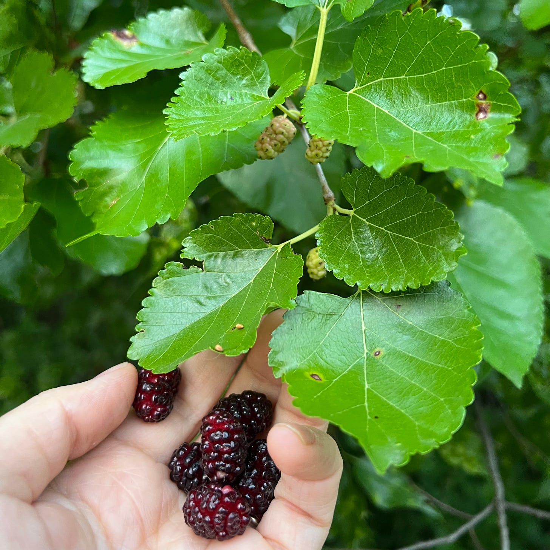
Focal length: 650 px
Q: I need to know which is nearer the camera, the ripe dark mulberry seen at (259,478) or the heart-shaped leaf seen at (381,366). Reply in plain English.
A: Between the ripe dark mulberry seen at (259,478) and the heart-shaped leaf seen at (381,366), the one closer to the camera is the heart-shaped leaf.
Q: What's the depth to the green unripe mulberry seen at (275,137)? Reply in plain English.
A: In this image, the depth of the green unripe mulberry seen at (275,137) is roughly 7.5 in.
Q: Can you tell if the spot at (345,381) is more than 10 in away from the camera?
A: no
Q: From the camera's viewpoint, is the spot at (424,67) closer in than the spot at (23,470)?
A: yes
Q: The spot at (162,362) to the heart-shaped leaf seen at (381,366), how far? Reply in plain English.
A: The actual distance between the spot at (162,362) and the heart-shaped leaf seen at (381,366) is close to 2.2 in.
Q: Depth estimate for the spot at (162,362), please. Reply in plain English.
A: The distance between the lens and the spot at (162,362) is 6.6 in.
